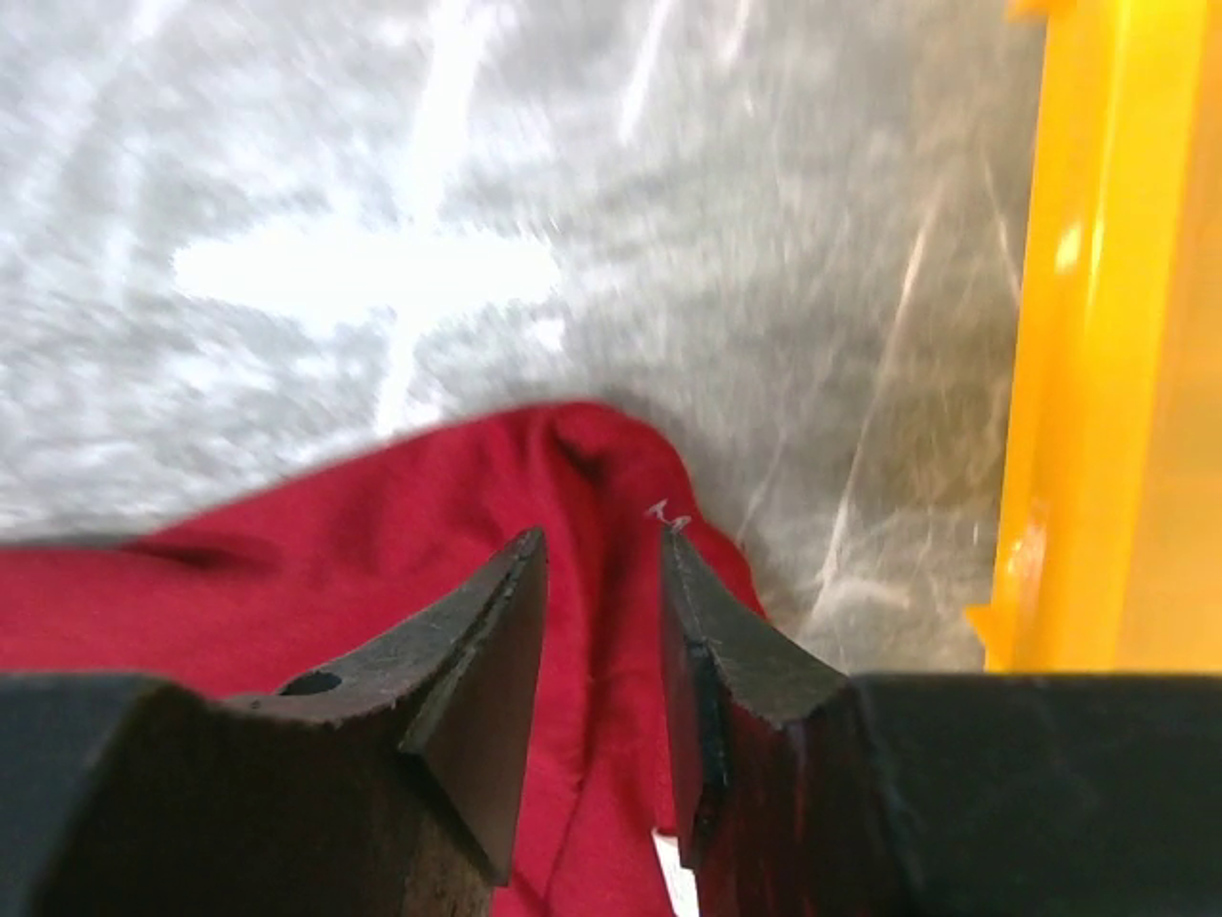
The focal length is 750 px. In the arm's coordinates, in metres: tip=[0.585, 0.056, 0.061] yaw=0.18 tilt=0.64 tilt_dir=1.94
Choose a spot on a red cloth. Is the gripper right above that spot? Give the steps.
Red cloth: at (264, 587)
Where the gripper would land: (627, 492)
Gap right in the image ≈ -0.098 m
Gap up in the image ≈ -0.030 m
Image right, in the arm's axes = (cos(yaw), sin(yaw)) = (cos(0.18), sin(0.18)) = (0.984, 0.179)
Image up, in the arm's axes = (-sin(yaw), cos(yaw)) = (-0.179, 0.984)
Move = gap right × image right + gap up × image up = -0.098 × (0.984, 0.179) + (-0.030) × (-0.179, 0.984) = (-0.091, -0.047) m
Goal = tip + move = (0.585, 0.056) + (-0.091, -0.047) = (0.494, 0.009) m
Distance to move = √((-0.091)² + (-0.047)²) = 0.102 m
Lined up (within 0.02 m)? 0.102 ≥ 0.02, so no
